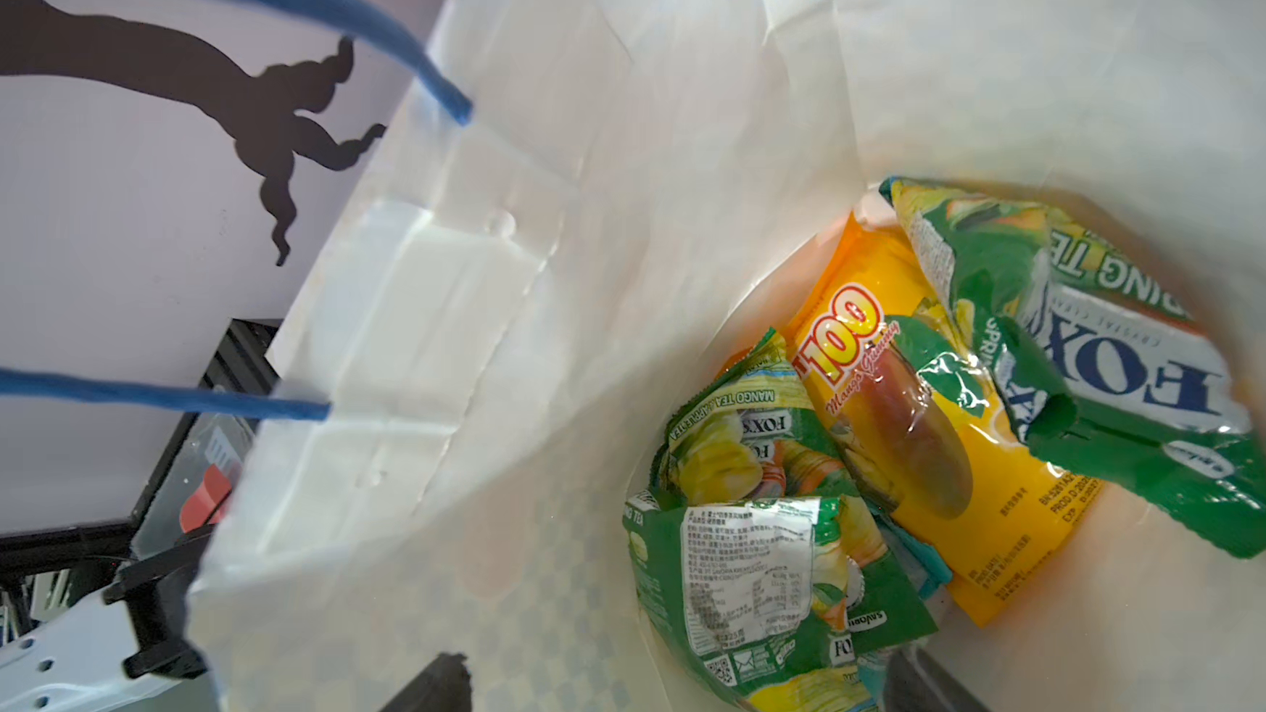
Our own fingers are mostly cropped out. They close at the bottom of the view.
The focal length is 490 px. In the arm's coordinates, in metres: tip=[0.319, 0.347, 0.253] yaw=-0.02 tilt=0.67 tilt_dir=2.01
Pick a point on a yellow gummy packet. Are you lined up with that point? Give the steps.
Yellow gummy packet: pixel (905, 436)
Spot straight below the gripper: (775, 566)
Offset right in the image ~ 0.059 m
Offset up in the image ~ 0.055 m
Image right, in the arm's axes = (cos(yaw), sin(yaw)) = (cos(-0.02), sin(-0.02)) = (1.000, -0.020)
Image up, in the arm's axes = (-sin(yaw), cos(yaw)) = (0.020, 1.000)
Move = offset right * image right + offset up * image up = 0.059 * (1.000, -0.020) + 0.055 * (0.020, 1.000) = (0.060, 0.054) m
Goal = tip + move = (0.319, 0.347) + (0.060, 0.054) = (0.379, 0.401) m
Length of the move = sqrt(0.060**2 + 0.054**2) = 0.081 m
Lined up (within 0.02 m)? 0.081 >= 0.02, so no
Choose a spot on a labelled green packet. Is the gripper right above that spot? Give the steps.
Labelled green packet: pixel (753, 578)
Spot straight below the gripper: (775, 566)
Offset right in the image ~ -0.010 m
Offset up in the image ~ -0.005 m
Image right, in the arm's axes = (cos(yaw), sin(yaw)) = (cos(-0.02), sin(-0.02)) = (1.000, -0.020)
Image up, in the arm's axes = (-sin(yaw), cos(yaw)) = (0.020, 1.000)
Move = offset right * image right + offset up * image up = -0.010 * (1.000, -0.020) + (-0.005) * (0.020, 1.000) = (-0.010, -0.005) m
Goal = tip + move = (0.319, 0.347) + (-0.010, -0.005) = (0.309, 0.342) m
Length of the move = sqrt((-0.010)**2 + (-0.005)**2) = 0.011 m
Lined up (within 0.02 m)? 0.011 < 0.02, so yes
